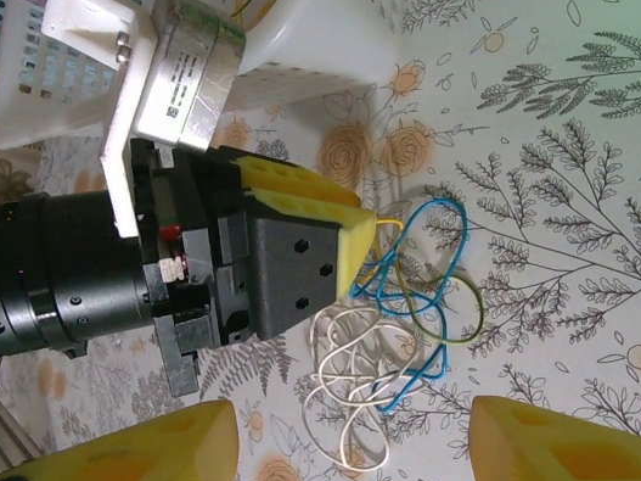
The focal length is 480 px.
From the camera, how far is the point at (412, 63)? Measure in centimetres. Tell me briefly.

The depth of the point at (412, 63) is 25 cm.

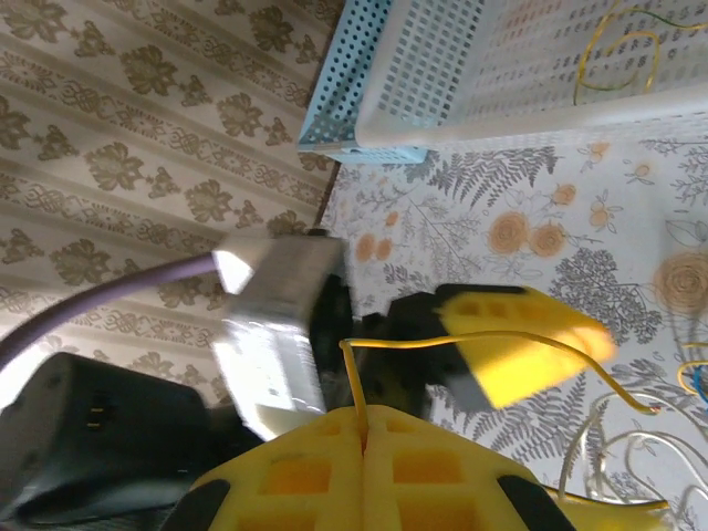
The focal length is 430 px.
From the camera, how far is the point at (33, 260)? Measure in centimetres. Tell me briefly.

The depth of the point at (33, 260) is 56 cm.

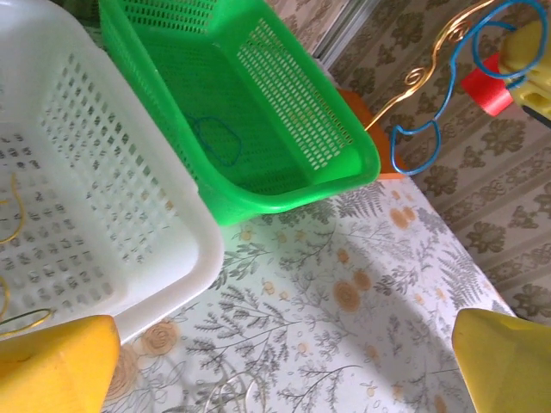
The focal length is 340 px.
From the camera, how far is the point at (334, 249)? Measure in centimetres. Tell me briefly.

The depth of the point at (334, 249) is 43 cm.

